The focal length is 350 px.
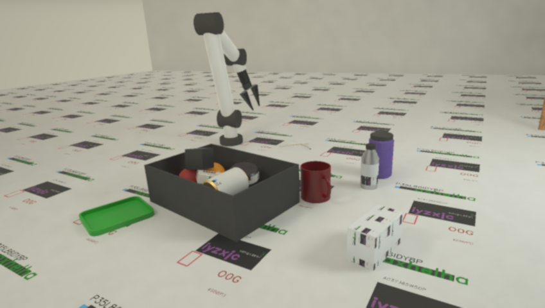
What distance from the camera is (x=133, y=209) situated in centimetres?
102.1

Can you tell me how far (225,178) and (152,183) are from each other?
26.8cm

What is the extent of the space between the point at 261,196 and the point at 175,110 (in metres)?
1.803

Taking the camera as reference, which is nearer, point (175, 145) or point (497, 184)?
point (497, 184)

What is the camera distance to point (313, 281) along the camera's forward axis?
69.3cm

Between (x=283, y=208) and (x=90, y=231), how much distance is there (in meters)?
0.505

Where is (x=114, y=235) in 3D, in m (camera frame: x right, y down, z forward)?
(-0.403, 0.209, 0.890)

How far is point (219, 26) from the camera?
136.5cm

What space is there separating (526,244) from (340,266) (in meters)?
0.430

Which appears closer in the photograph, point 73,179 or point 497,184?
point 497,184

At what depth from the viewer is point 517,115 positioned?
1.929 meters

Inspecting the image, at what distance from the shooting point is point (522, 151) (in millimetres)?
1368

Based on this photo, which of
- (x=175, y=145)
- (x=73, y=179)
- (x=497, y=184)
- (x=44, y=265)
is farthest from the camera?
(x=175, y=145)

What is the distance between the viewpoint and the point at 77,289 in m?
0.701

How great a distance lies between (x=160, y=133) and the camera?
186.8 centimetres

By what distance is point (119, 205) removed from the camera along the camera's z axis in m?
1.053

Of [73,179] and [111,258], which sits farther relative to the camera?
[73,179]

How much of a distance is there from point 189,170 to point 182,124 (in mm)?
1041

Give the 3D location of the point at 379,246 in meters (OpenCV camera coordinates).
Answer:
(0.220, 0.191, 0.715)

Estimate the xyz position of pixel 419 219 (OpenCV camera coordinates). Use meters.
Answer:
(0.383, 0.170, 0.906)

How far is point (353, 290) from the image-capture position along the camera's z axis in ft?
2.179

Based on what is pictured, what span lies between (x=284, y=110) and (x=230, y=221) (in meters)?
1.560

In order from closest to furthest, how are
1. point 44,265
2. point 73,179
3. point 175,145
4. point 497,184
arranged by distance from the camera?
point 44,265
point 497,184
point 73,179
point 175,145
